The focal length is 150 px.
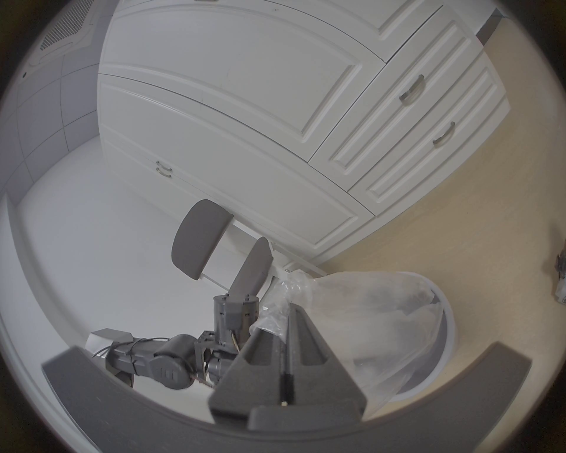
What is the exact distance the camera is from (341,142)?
42.5 cm

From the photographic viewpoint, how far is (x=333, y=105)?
1.171 ft

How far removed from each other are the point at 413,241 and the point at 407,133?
14.32 inches

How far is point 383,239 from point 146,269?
1365mm

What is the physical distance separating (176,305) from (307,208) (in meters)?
1.00

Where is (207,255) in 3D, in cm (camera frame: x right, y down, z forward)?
(-36.4, 13.7, 68.2)

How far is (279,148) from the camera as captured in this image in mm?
490

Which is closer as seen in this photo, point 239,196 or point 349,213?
point 349,213

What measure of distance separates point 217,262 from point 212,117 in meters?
0.92

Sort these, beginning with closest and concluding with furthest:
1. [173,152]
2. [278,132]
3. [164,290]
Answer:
[278,132] < [173,152] < [164,290]

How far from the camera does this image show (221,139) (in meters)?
0.50

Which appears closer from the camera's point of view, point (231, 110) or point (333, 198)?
point (231, 110)

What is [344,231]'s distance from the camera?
68.6 centimetres

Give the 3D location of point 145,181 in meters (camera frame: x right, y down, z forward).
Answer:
(-0.877, -0.291, 0.742)

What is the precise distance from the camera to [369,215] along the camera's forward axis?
59.3 centimetres

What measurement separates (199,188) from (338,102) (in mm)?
691

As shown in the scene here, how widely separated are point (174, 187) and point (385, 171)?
39.35 inches

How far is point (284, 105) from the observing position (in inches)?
15.18

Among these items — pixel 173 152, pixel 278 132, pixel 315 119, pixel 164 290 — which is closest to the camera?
pixel 315 119

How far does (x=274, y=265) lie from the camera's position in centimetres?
38.1

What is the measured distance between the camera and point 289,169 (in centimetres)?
53.7

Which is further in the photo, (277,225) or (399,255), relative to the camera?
(277,225)

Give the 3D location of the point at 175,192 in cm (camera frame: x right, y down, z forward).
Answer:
(-61.7, -19.8, 75.4)
